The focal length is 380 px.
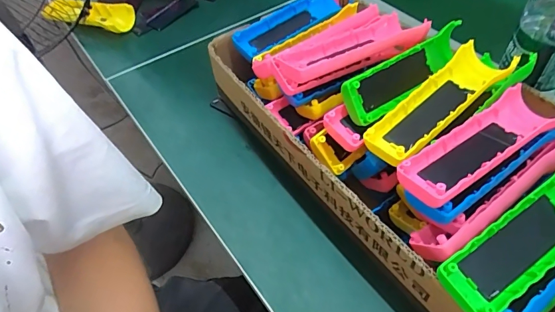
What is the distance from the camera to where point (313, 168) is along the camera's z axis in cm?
33.3

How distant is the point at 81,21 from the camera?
0.63 m

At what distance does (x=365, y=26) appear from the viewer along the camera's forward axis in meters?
0.40

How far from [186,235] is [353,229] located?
1.04 meters

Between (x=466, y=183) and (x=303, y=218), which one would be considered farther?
(x=303, y=218)

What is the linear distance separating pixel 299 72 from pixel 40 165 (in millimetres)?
205

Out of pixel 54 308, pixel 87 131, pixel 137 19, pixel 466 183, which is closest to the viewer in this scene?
pixel 466 183

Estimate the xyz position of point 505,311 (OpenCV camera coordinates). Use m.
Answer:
(0.136, 0.093, 0.218)

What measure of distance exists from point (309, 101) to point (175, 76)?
26.4cm

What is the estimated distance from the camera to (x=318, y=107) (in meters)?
0.37

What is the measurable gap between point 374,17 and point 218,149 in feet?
0.77

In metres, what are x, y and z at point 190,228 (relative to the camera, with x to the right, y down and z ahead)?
(-0.285, 0.241, 1.282)

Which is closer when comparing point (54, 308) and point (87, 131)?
point (87, 131)

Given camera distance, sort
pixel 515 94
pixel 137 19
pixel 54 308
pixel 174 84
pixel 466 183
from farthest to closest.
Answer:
pixel 137 19, pixel 174 84, pixel 54 308, pixel 515 94, pixel 466 183

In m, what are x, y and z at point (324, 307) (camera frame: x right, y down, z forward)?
(0.042, 0.133, 0.330)

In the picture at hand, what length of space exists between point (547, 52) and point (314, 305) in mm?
320

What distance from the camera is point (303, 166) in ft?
1.16

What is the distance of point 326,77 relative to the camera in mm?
374

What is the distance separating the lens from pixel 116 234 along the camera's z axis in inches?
15.36

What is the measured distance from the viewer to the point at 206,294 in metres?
0.44

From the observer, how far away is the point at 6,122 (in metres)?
0.23

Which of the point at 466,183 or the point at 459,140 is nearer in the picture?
the point at 466,183

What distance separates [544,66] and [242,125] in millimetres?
325
